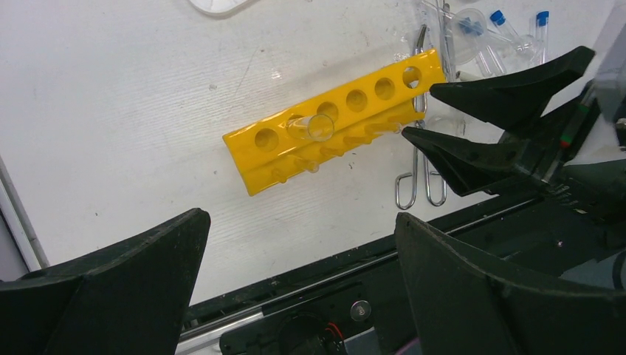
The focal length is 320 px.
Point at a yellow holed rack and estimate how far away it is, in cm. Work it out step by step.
Pixel: (368, 105)
Opposite edges: (237, 167), (444, 79)
Apparent size = sqrt((444 - 237)^2 + (167 - 79)^2) = 225 px
Physical size ≈ 22.6 cm
Depth = focal length * physical size / apparent size = 320 * 22.6 / 225 = 32.1 cm
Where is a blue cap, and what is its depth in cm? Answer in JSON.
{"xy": [496, 18], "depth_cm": 42.4}
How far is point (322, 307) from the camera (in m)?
0.424
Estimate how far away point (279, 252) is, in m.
0.408
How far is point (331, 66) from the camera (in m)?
0.391
